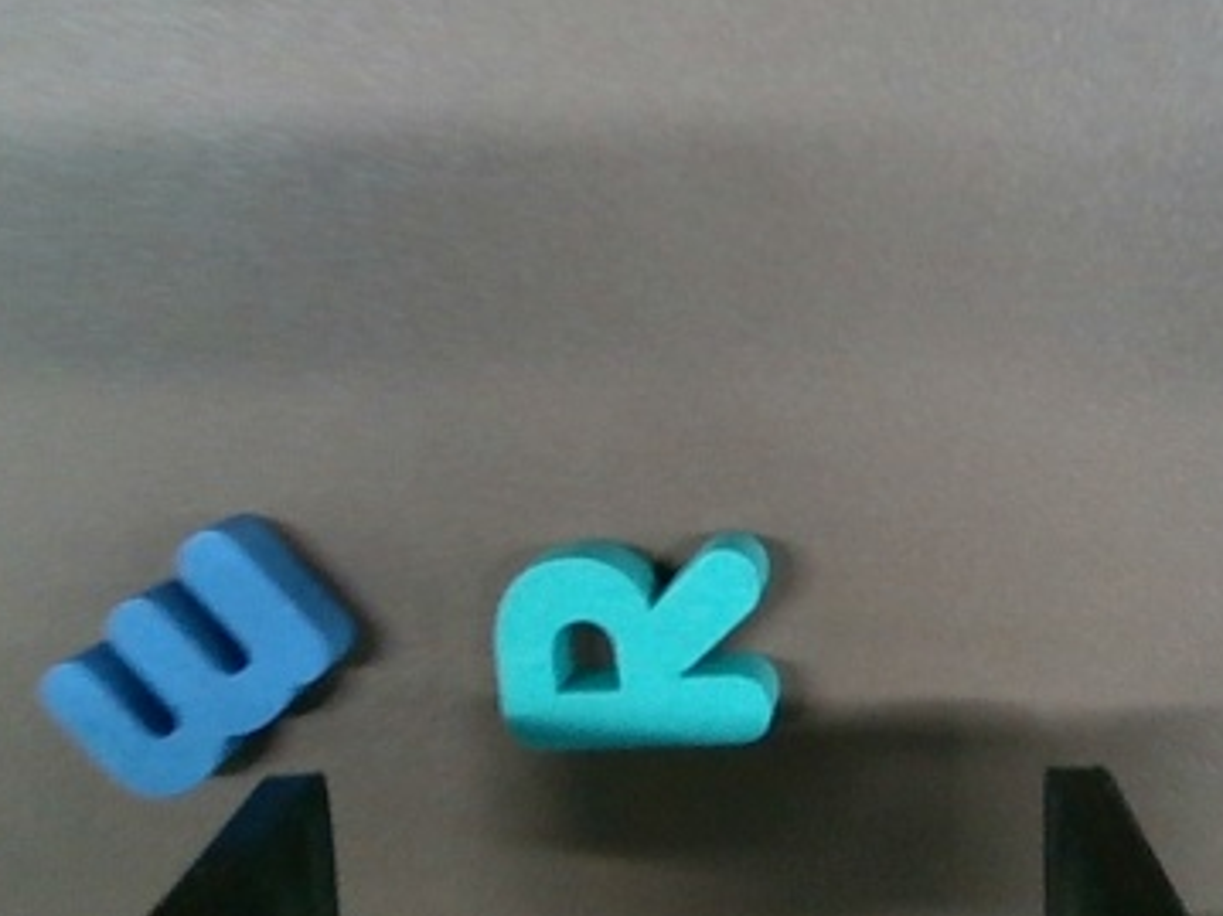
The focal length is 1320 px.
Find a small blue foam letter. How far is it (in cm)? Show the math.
Pixel: (669, 689)
Endpoints: (495, 652), (719, 640)
Size in the image = √((719 − 495)² + (652 − 640)²) = 224 px
True size ≈ 2.9 cm
Distance from the camera = focal length × true size ÷ size in the image = 1320 × 2.9 ÷ 224 = 17.1 cm
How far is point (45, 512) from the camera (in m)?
0.177
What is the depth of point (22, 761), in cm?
18.3
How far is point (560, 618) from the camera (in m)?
0.165
